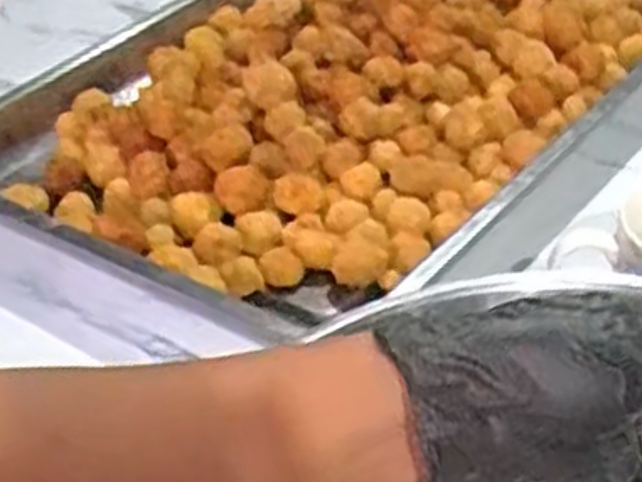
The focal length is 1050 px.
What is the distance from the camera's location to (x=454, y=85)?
2.590 ft

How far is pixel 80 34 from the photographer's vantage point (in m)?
1.028

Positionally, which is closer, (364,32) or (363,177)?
(363,177)

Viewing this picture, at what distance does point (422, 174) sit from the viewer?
713 mm

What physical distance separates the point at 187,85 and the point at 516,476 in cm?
52.6

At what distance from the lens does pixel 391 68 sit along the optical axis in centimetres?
78.4

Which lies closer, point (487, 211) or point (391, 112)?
point (487, 211)

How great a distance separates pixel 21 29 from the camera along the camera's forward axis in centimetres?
105.5

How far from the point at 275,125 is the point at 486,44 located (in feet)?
0.663

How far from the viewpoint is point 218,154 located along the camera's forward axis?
0.712m

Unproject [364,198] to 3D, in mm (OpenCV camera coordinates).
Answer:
(29, -28, 695)

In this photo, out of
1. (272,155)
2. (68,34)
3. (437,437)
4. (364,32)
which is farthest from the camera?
(68,34)

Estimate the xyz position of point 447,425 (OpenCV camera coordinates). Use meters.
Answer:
(0.039, 0.056, 0.315)

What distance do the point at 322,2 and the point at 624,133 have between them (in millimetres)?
243

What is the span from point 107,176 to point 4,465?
51.2 cm

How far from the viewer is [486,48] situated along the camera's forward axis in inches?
32.14

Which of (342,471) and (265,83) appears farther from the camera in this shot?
(265,83)

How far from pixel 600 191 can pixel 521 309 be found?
1.378 ft

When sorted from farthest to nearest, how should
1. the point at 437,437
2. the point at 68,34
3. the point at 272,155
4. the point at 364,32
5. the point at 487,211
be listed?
the point at 68,34 > the point at 364,32 > the point at 272,155 > the point at 487,211 > the point at 437,437

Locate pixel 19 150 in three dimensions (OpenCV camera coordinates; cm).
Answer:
(-22.9, -6.7, 81.9)

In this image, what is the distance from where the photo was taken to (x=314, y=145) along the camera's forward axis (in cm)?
70.7

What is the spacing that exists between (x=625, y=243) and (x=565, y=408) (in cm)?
24.2

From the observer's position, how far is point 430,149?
2.414 feet
